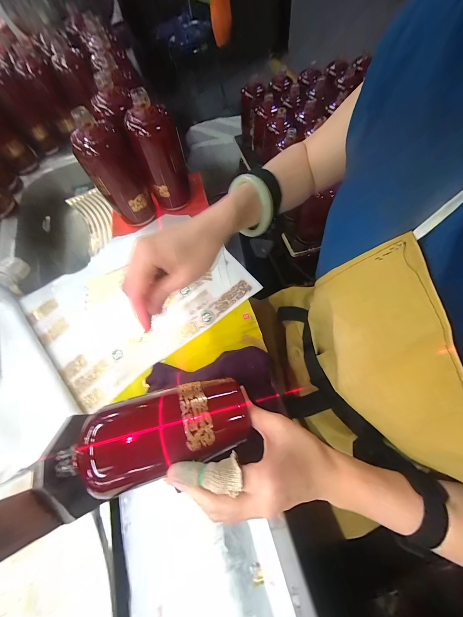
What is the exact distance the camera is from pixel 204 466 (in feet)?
0.69

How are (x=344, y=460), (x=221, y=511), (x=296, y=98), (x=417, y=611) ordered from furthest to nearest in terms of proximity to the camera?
(x=296, y=98) → (x=417, y=611) → (x=344, y=460) → (x=221, y=511)

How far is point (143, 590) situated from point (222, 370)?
0.870ft

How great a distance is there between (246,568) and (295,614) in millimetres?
60

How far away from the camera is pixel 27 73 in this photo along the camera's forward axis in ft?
1.64

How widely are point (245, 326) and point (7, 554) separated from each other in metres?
0.32

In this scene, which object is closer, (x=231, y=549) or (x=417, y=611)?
(x=231, y=549)

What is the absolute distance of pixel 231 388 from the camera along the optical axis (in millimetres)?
274

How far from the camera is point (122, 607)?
25.6 centimetres

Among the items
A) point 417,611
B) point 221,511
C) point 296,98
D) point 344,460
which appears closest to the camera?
point 221,511

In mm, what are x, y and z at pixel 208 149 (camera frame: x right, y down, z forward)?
(-104, -724, 1032)

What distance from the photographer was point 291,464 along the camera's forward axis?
21.1 cm

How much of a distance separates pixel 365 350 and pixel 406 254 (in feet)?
0.27

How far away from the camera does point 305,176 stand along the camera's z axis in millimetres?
314

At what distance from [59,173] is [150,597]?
862mm

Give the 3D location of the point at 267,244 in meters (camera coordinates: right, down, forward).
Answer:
(0.050, -0.090, 0.321)

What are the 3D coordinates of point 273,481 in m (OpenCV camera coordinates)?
(0.036, 0.148, 0.195)

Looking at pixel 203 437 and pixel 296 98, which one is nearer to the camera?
pixel 203 437

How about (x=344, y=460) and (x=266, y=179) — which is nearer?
(x=344, y=460)

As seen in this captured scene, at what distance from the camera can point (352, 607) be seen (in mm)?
366

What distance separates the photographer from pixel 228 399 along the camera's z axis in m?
0.27

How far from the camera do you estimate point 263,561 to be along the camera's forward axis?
0.27m

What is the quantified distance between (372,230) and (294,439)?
0.758 ft
